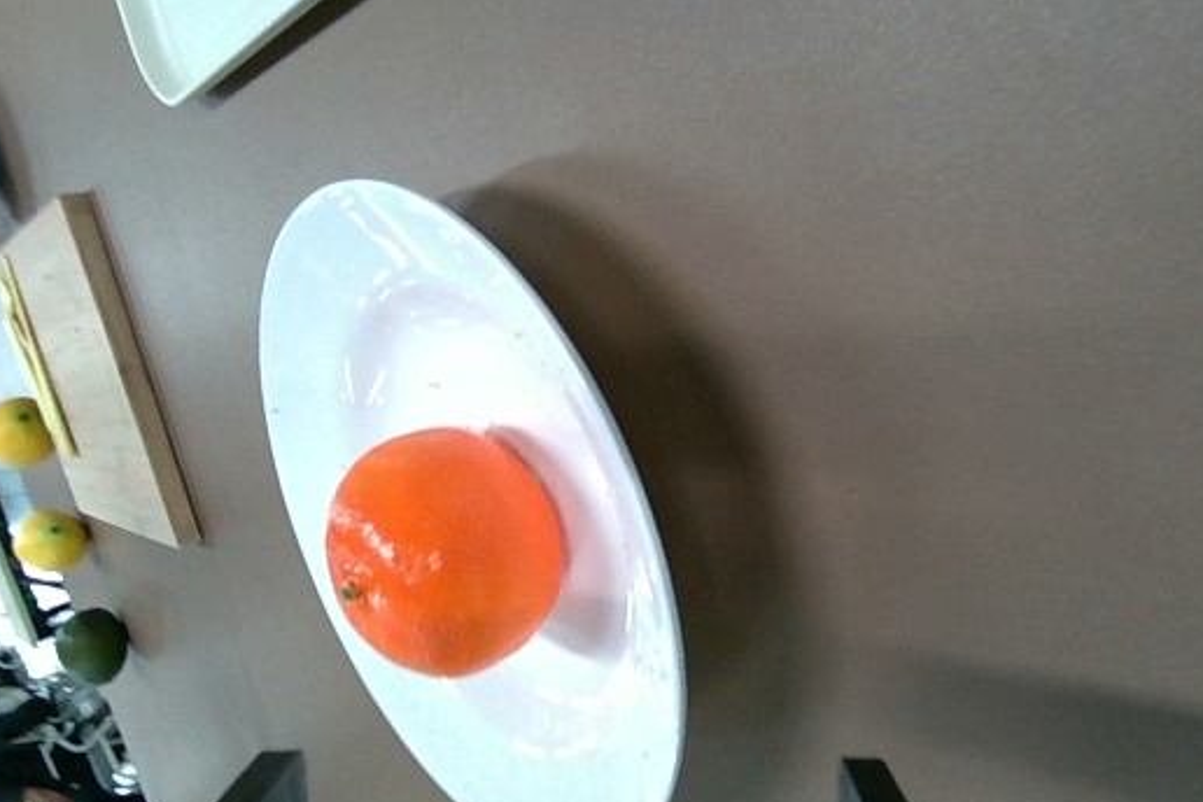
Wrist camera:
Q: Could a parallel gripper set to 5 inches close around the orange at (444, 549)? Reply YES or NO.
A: YES
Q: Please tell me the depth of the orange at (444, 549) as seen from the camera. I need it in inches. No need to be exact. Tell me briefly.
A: The depth of the orange at (444, 549) is 10 inches.
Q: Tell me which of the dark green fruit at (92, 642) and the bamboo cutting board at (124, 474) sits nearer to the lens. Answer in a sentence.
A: Of the dark green fruit at (92, 642) and the bamboo cutting board at (124, 474), the camera is closer to the bamboo cutting board.
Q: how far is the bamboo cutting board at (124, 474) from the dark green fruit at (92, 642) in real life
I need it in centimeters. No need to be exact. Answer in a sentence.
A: The distance of the dark green fruit at (92, 642) from the bamboo cutting board at (124, 474) is about 38 centimeters.
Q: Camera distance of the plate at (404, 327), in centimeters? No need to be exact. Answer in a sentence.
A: The camera sees the plate at (404, 327) at a depth of 30 centimeters.
